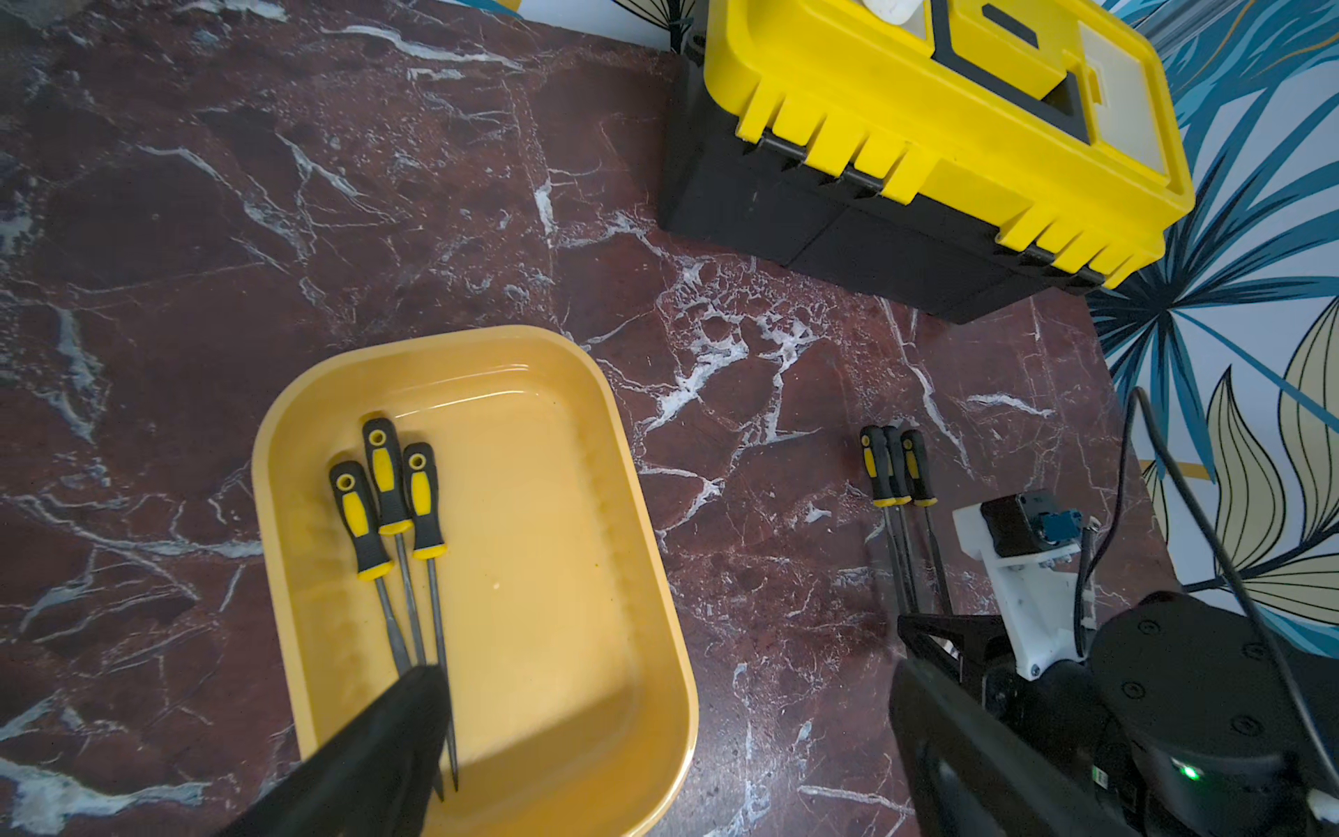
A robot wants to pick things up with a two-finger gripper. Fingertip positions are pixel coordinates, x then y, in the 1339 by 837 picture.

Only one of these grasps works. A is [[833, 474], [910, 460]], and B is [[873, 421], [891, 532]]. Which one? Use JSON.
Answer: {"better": "B", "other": "blocked"}

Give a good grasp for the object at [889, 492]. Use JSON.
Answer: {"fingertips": [[873, 420], [884, 515]]}

